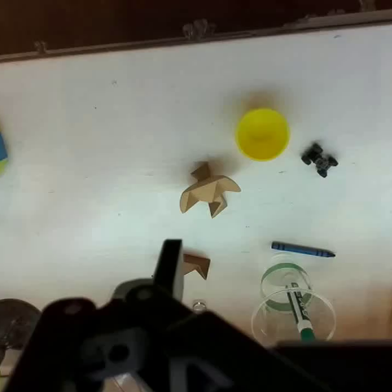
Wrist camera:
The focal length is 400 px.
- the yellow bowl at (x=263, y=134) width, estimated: 6.1 centimeters
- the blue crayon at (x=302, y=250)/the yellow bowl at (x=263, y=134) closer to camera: the yellow bowl
